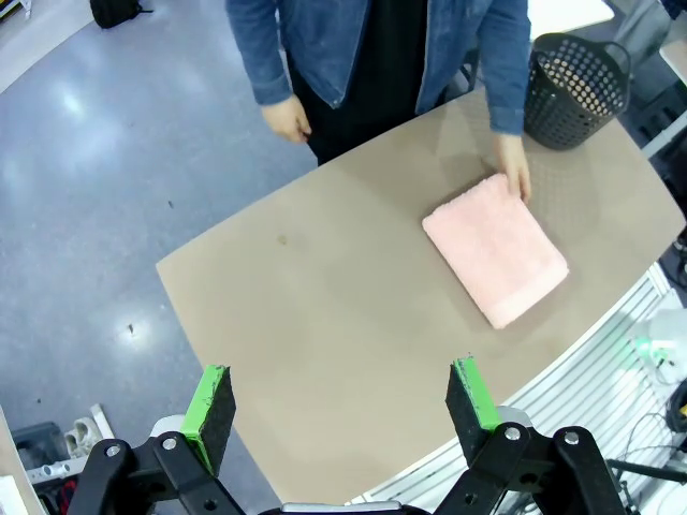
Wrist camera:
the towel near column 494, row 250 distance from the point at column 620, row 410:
60.5 cm
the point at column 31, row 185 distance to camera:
181.4 cm
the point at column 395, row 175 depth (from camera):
79.3 cm
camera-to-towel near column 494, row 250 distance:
68.9 cm
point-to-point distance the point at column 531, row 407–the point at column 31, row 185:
268.5 cm
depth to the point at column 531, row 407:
79.3 cm
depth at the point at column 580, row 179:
79.0 cm
